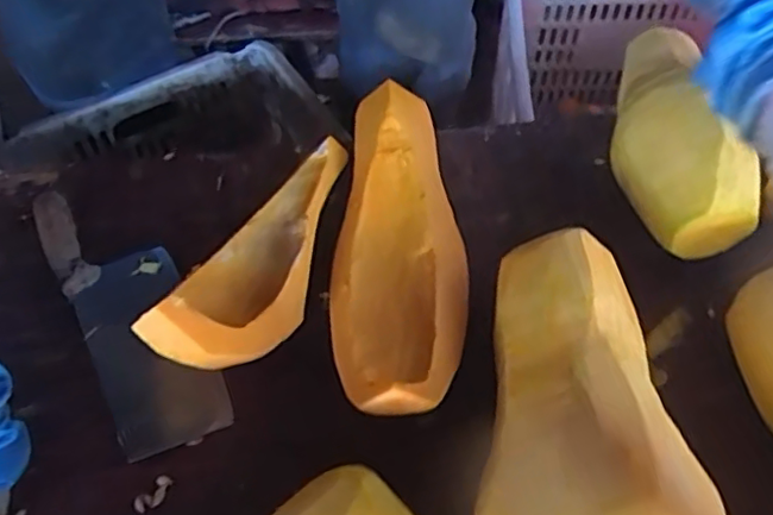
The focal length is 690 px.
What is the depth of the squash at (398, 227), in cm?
54.6
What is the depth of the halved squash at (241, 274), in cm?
56.1
